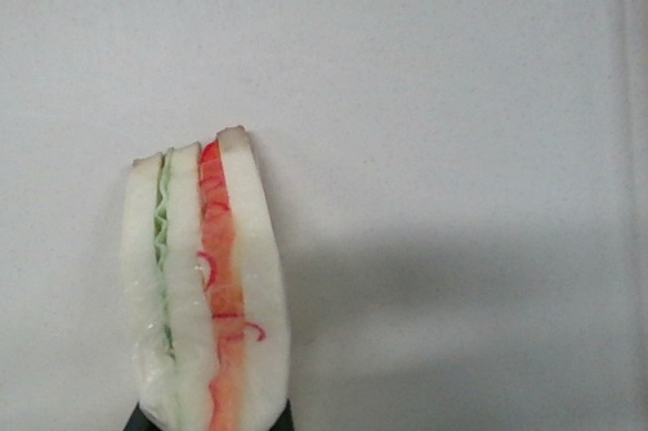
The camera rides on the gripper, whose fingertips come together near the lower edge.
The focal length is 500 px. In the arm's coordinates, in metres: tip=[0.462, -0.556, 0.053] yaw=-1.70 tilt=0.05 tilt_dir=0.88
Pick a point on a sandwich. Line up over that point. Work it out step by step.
Sandwich: pixel (205, 309)
Spot straight below the gripper: (216, 422)
Offset right in the picture ≈ -0.001 m
Offset up in the picture ≈ 0.043 m
Picture right, in the arm's axes = (cos(yaw), sin(yaw)) = (cos(-1.70), sin(-1.70)) = (-0.129, -0.992)
Picture up, in the arm's axes = (-sin(yaw), cos(yaw)) = (0.992, -0.129)
Move = offset right × picture right + offset up × picture up = -0.001 × (-0.129, -0.992) + 0.043 × (0.992, -0.129) = (0.043, -0.005) m
Goal = tip + move = (0.462, -0.556) + (0.043, -0.005) = (0.505, -0.561) m
Length of the move = √(0.043² + (-0.005)²) = 0.043 m
Already lined up (within 0.02 m)? 0.043 ≥ 0.02, so no
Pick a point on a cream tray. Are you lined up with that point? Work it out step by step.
Cream tray: pixel (455, 140)
Spot straight below the gripper: (216, 422)
Offset right in the picture ≈ 0.090 m
Offset up in the picture ≈ 0.094 m
Picture right, in the arm's axes = (cos(yaw), sin(yaw)) = (cos(-1.70), sin(-1.70)) = (-0.129, -0.992)
Picture up, in the arm's axes = (-sin(yaw), cos(yaw)) = (0.992, -0.129)
Move = offset right × picture right + offset up × picture up = 0.090 × (-0.129, -0.992) + 0.094 × (0.992, -0.129) = (0.082, -0.101) m
Goal = tip + move = (0.462, -0.556) + (0.082, -0.101) = (0.544, -0.657) m
Length of the move = √(0.082² + (-0.101)²) = 0.130 m
Lined up (within 0.02 m)? 0.130 ≥ 0.02, so no
